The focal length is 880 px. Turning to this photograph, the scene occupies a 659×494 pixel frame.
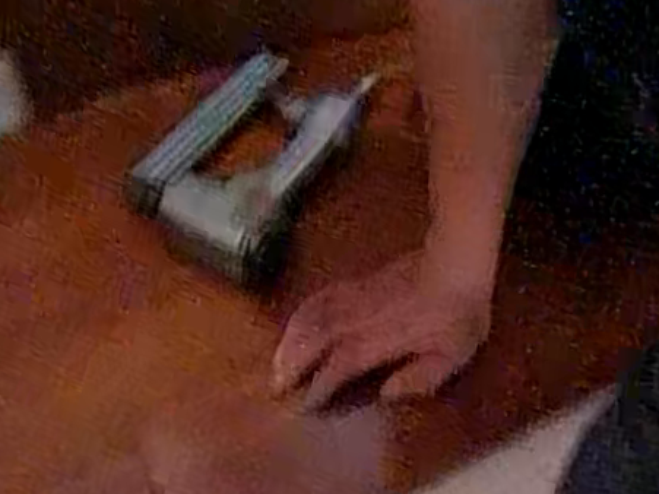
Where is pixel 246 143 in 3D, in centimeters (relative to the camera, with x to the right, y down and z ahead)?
(-7.4, -9.2, 77.7)

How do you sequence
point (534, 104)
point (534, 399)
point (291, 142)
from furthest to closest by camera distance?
point (291, 142) > point (534, 104) > point (534, 399)

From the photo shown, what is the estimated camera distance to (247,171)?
0.765 metres

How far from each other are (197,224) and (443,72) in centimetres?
24.3

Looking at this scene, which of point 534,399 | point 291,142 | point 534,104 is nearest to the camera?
point 534,399

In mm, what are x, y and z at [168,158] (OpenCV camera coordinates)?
(-139, -76, 754)

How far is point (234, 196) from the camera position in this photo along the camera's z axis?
2.466ft

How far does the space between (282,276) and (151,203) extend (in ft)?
0.414

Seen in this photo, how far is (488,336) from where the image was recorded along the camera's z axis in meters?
0.653

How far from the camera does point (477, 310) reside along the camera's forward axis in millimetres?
662

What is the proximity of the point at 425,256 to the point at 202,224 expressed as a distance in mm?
192

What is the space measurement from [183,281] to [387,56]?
0.273m

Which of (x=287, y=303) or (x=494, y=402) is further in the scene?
(x=287, y=303)

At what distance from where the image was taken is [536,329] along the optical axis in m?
0.637

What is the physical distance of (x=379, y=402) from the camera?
0.641m

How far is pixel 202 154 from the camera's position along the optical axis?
2.514ft

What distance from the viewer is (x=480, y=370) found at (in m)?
0.644

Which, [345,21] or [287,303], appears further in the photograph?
[345,21]

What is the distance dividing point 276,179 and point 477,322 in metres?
0.221

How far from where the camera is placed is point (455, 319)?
66.2 centimetres

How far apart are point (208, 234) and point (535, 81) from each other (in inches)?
11.57

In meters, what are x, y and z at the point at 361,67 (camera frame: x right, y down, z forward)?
(0.029, -0.162, 0.794)

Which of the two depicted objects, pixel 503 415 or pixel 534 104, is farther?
pixel 534 104
